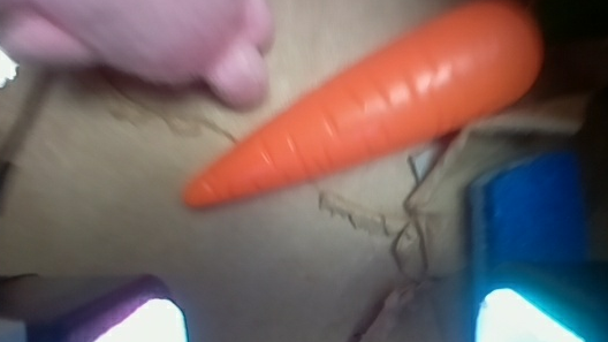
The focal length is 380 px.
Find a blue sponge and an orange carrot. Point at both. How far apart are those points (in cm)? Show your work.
Blue sponge: pixel (531, 209), depth ≈ 10.0 cm
Orange carrot: pixel (379, 115), depth ≈ 8.8 cm
Offset across the image ≈ 4.9 cm
Depth offset = 10.0 - 8.8 = 1.2 cm
Distance = sqrt(offset across the image^2 + depth offset^2) = sqrt(4.9^2 + 1.2^2) = 5.0 cm
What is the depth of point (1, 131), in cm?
8.6
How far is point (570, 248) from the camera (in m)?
0.101
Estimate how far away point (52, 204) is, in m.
0.093
